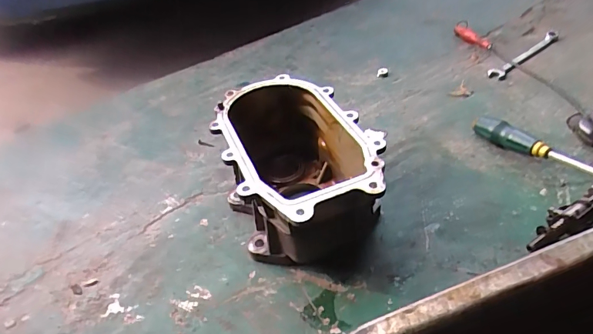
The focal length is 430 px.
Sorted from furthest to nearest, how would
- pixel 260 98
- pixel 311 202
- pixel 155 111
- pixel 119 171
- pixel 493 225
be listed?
pixel 155 111
pixel 119 171
pixel 260 98
pixel 493 225
pixel 311 202

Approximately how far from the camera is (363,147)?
1.569 ft

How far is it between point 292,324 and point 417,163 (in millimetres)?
312

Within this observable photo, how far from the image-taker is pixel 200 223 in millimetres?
594

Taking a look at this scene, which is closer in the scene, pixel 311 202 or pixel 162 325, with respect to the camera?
pixel 311 202

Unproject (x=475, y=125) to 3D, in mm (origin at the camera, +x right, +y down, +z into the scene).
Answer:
(279, -64, 668)

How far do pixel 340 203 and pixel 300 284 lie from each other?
0.392ft

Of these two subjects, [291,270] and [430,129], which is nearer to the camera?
[291,270]

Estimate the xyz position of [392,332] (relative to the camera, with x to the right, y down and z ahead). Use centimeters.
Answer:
(7.6, 13.2, 34.0)

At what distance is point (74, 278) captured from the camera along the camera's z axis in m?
0.54

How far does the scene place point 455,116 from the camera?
2.343 ft

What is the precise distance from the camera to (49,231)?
0.61 metres

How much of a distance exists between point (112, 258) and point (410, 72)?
2.062 ft

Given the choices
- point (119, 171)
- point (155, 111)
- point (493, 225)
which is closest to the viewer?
point (493, 225)

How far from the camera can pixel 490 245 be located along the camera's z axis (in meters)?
0.51

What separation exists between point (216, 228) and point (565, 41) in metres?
0.77

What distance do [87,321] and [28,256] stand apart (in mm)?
157

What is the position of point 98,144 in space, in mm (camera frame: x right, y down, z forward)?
(-354, -41, 764)

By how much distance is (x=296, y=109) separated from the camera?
62.8cm

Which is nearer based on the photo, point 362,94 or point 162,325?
point 162,325

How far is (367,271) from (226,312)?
0.17 meters

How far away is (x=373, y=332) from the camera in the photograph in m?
0.34

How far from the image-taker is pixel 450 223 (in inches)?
21.47
